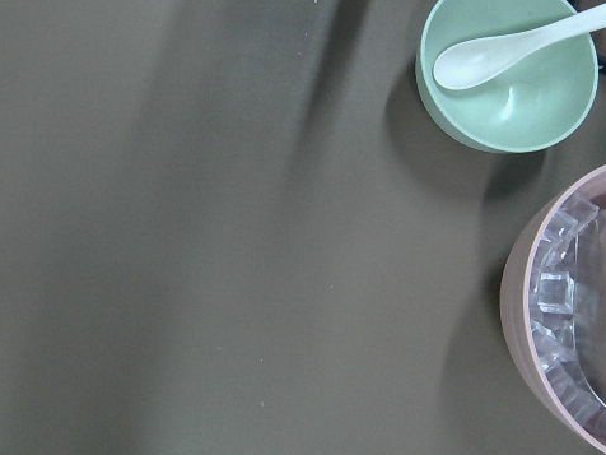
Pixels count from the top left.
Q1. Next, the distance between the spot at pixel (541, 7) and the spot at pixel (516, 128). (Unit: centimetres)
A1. 9.0 cm

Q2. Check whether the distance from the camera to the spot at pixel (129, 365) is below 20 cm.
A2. no

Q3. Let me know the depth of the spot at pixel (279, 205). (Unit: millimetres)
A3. 448 mm

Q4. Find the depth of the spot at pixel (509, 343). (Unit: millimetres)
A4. 409 mm

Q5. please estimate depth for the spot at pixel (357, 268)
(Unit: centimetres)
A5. 45.2 cm

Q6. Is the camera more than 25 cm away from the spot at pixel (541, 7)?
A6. yes

